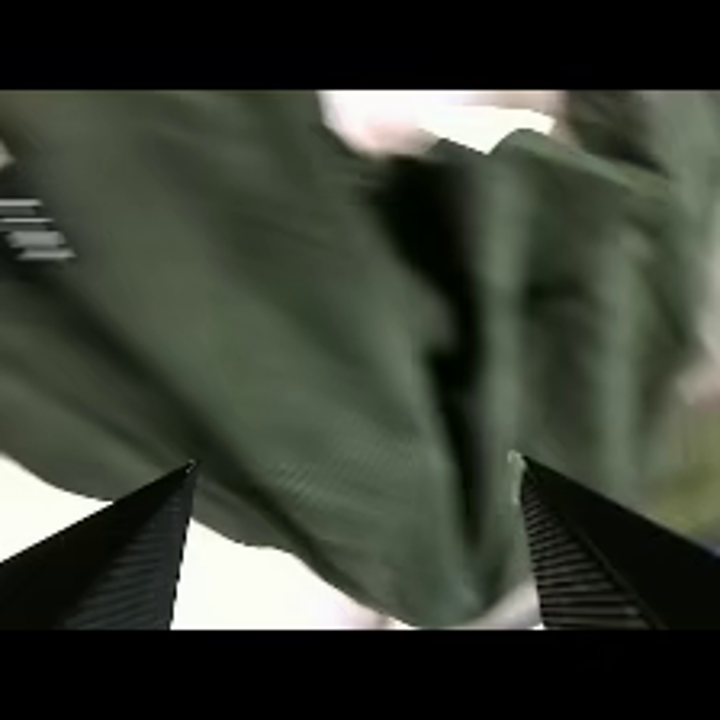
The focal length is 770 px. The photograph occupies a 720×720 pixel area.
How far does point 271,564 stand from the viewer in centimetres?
37.7

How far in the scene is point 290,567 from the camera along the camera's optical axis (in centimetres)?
38.2

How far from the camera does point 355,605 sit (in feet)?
1.303

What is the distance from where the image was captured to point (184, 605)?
13.80 inches

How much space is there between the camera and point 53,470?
0.994 feet

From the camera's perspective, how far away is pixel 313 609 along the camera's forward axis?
0.387m

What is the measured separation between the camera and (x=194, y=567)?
0.354 meters

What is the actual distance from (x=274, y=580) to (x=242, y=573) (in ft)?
0.059

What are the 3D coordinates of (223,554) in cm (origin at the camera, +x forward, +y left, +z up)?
(36.3, 5.3, -8.6)

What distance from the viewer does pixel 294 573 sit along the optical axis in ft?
1.256

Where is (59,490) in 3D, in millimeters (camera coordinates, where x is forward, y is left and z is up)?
(312, 112, -48)

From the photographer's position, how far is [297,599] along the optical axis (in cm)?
38.3

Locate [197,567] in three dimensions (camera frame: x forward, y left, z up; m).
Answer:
(0.355, 0.063, -0.090)
